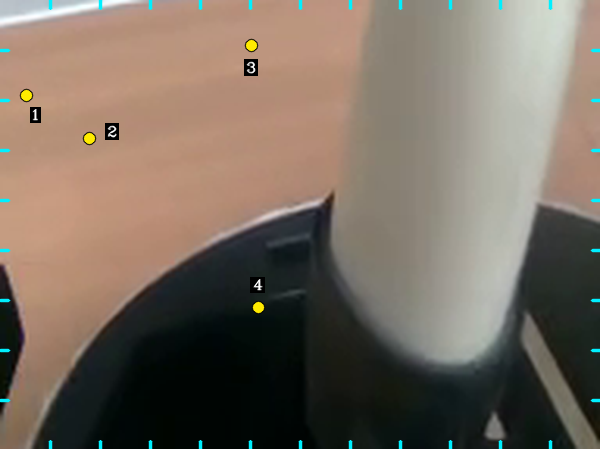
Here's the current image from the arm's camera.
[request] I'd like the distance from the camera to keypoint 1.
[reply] 0.571 m
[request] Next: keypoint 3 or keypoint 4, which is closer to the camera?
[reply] Keypoint 4
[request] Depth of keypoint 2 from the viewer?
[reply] 0.541 m
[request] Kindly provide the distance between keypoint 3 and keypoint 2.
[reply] 0.116 m
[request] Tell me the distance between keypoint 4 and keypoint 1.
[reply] 0.417 m
